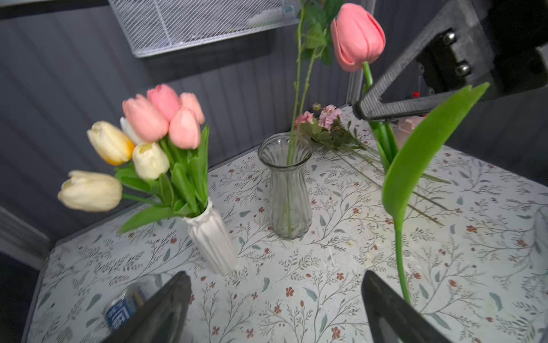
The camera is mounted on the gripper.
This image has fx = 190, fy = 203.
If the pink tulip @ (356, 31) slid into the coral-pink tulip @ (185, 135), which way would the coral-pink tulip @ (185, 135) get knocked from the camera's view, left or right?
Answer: Left.
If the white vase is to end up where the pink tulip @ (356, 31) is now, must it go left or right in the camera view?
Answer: Right.
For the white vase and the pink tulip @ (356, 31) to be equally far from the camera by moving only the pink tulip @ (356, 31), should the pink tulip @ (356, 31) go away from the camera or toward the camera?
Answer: Away from the camera.
